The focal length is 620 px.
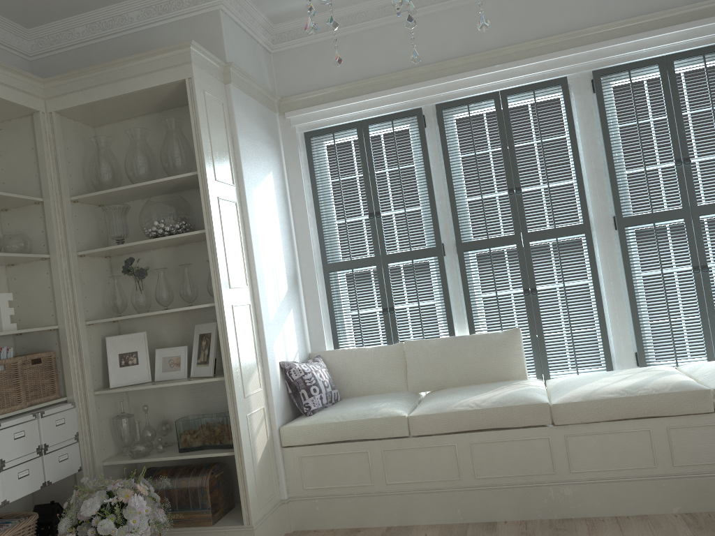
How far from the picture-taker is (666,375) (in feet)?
11.2

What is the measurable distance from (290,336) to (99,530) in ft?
5.43

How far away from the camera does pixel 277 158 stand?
14.3ft

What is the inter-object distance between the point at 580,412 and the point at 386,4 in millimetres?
2955

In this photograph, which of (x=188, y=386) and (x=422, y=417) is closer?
(x=422, y=417)

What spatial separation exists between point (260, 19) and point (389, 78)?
978 mm

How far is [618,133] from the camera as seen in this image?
3.93 metres

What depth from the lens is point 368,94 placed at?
433 cm

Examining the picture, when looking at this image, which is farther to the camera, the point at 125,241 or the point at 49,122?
the point at 125,241

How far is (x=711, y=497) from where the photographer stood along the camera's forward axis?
10.2 ft

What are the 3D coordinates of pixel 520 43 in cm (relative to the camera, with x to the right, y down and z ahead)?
(107, -147, 406)

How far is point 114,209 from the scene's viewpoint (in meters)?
3.65

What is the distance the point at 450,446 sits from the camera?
11.3 feet

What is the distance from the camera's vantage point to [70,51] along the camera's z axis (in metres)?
4.04

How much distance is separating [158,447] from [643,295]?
3.09 m

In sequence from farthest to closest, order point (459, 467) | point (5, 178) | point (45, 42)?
point (45, 42) → point (5, 178) → point (459, 467)

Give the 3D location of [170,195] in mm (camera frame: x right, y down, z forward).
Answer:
(-1079, -422, 3577)

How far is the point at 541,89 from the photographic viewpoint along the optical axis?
4050mm

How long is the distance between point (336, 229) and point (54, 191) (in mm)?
1808

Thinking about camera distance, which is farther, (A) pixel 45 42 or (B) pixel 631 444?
(A) pixel 45 42

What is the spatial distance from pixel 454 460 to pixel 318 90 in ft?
8.72

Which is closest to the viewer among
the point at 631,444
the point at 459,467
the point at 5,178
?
the point at 631,444

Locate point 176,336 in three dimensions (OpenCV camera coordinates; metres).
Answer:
(-1.12, 0.42, 3.82)
